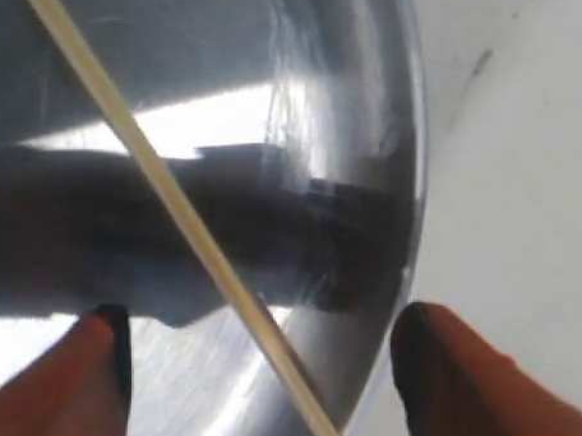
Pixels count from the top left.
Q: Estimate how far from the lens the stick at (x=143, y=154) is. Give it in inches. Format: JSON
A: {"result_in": 5.4}
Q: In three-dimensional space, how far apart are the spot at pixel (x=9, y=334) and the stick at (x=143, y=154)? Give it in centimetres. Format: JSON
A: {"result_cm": 4.8}
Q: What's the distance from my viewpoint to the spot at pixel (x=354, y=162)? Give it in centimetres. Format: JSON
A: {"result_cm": 14.8}
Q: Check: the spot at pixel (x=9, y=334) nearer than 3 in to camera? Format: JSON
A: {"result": false}
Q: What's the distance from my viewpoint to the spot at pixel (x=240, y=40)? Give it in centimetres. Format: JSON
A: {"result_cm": 13.6}
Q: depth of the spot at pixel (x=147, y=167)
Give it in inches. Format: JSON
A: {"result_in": 5.4}
